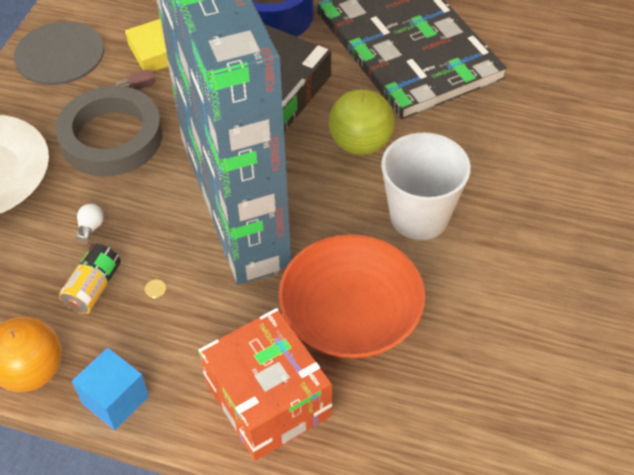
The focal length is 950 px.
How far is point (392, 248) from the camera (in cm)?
91.0
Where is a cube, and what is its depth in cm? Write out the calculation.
Pixel: (111, 388)
Edges: (88, 365), (134, 411)
Apparent span = √((134 - 88)² + (411 - 365)²) = 65 px
Physical span ≈ 5.8 cm
Depth = focal length × physical span / apparent span = 950 × 5.8 / 65 = 84.8 cm
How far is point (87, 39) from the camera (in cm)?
113.5
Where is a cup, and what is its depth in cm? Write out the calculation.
Pixel: (423, 176)
Edges: (397, 230), (439, 135)
Apparent span = √((439 - 397)² + (230 - 135)²) = 104 px
Physical span ≈ 10.3 cm
Depth = focal length × physical span / apparent span = 950 × 10.3 / 104 = 94.1 cm
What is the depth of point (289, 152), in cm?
103.0
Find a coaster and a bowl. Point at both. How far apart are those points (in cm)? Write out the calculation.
Coaster: pixel (58, 52), depth ≈ 112.1 cm
Bowl: pixel (352, 296), depth ≈ 91.5 cm
Offset in the image plane ≈ 43.4 cm
Depth offset = 112.1 - 91.5 = 20.6 cm
Total distance = √(offset in the image plane² + depth offset²) = √(43.4² + 20.6²) = 48.0 cm
